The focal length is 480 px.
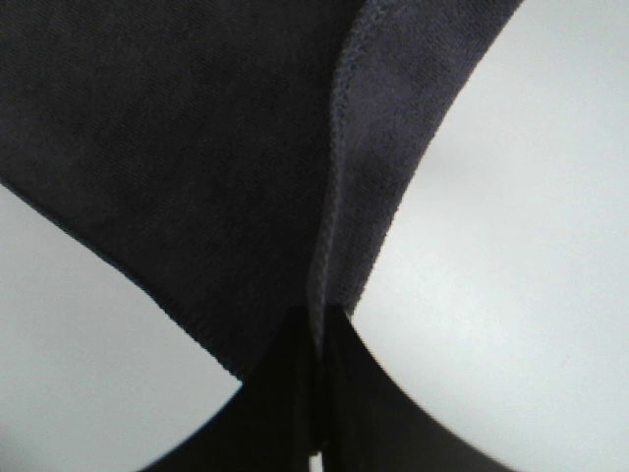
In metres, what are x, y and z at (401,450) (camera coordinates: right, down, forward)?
(0.011, 0.030, 0.063)

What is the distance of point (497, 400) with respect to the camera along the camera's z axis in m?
0.24

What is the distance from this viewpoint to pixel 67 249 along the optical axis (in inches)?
8.13

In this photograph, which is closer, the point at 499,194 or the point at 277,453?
the point at 277,453

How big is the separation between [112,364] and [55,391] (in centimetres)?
2.9

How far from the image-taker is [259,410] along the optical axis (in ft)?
0.24

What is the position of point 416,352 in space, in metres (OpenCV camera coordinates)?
(0.050, 0.066, 0.234)

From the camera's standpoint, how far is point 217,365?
0.745 ft

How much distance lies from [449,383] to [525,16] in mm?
170

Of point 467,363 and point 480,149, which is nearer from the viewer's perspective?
point 480,149

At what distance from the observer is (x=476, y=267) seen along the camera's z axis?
0.741 ft

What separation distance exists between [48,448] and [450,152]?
0.23 meters

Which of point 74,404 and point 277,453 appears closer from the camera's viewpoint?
point 277,453

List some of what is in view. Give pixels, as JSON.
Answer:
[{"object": "cloth", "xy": [225, 167]}]

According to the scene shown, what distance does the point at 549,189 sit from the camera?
0.22 meters

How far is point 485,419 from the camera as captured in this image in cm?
24.6

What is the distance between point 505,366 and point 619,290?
0.07m

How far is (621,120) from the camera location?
0.22m
